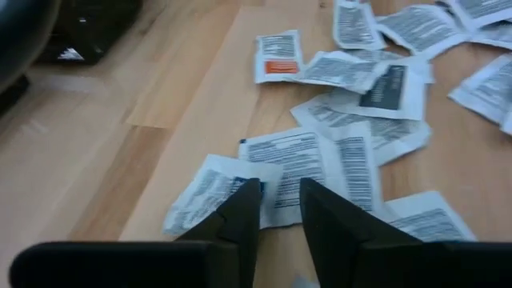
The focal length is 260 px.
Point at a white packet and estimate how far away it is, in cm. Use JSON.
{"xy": [278, 57], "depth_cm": 18.1}
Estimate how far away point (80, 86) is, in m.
0.19
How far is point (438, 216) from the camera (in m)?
0.10
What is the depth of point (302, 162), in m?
0.12
